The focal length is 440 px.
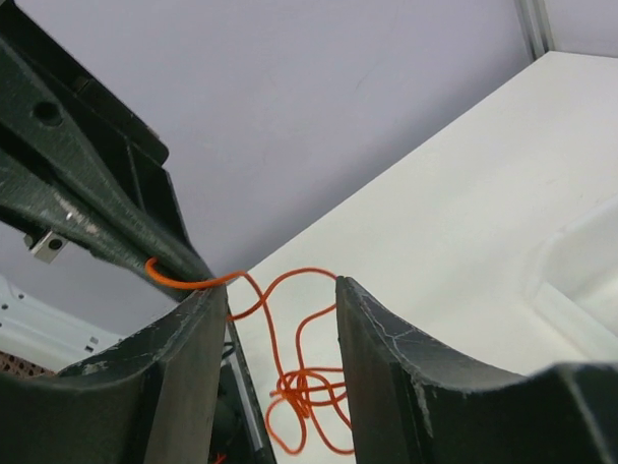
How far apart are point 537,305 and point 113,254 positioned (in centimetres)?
41.2

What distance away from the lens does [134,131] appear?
18.8 centimetres

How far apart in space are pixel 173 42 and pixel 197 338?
61.9 centimetres

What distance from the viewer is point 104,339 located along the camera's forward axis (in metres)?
0.444

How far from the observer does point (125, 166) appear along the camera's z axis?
0.565 ft

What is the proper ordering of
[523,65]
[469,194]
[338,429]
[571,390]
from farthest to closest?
[523,65], [469,194], [338,429], [571,390]

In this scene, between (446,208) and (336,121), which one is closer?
(446,208)

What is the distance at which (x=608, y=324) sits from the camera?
1.360ft

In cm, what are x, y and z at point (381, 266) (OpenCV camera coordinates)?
(9.9, 4.7, 61.3)

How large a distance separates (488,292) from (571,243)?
11.0 centimetres

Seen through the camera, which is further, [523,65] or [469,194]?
[523,65]

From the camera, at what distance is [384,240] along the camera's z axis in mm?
648

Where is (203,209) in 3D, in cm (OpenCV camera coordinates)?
(-18.0, -3.9, 74.1)

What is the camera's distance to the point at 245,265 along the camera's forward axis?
818 millimetres

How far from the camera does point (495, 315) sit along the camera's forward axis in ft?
1.560

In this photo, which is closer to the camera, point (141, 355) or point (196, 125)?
point (141, 355)

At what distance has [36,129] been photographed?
0.137 meters

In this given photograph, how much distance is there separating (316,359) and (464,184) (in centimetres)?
32.7

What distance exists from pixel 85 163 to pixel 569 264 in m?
0.432

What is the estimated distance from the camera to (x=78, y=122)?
165mm

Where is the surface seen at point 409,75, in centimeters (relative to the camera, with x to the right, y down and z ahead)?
(17.0, -26.7, 76.1)

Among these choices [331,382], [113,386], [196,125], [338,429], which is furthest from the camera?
[196,125]

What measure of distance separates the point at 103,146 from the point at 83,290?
25.32 inches
